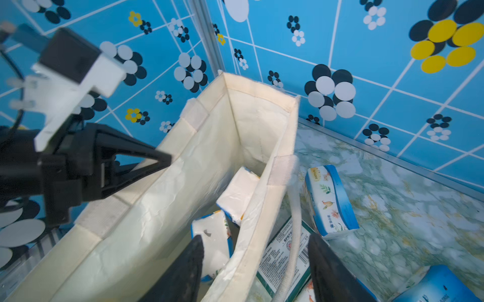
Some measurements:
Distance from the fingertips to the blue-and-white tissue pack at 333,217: 29.3 centimeters.
